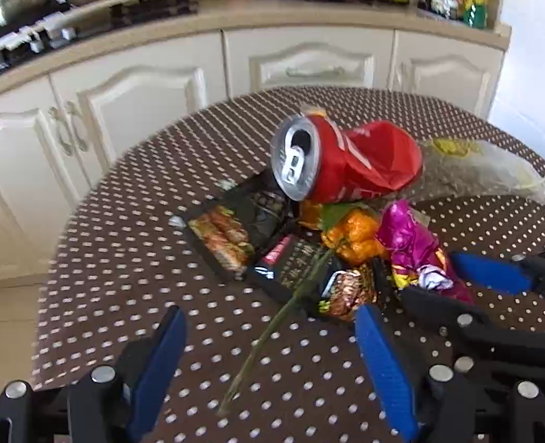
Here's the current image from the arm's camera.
The camera sees the spot at pixel <419, 328> at a depth of 0.170 m.
From the lens, the spot at pixel <209, 340> is about 0.171 m away.
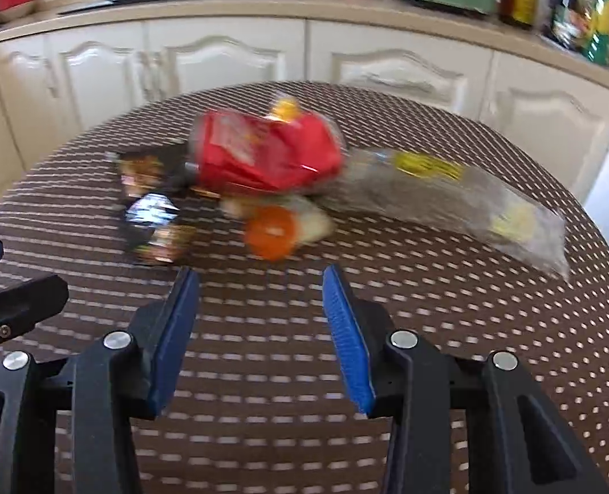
The camera sees the spot at pixel <209, 157> at a depth of 0.205 m.
From the lens, the spot at pixel <1, 67> is about 0.800 m away.
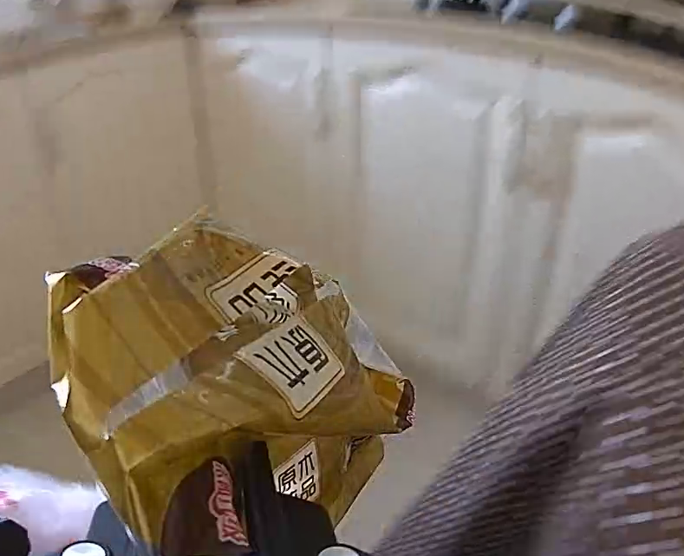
The camera sees the spot at pixel <53, 49> at a depth of 0.891 m.
From the lens, the spot at pixel <434, 221> is about 0.999 m away.
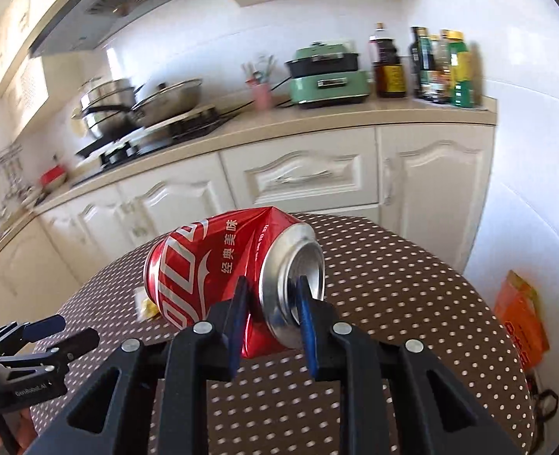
The camera sees the spot at pixel <236, 126> at a depth of 0.635 m.
From the lens, the spot at pixel <435, 317> is about 0.158 m away.
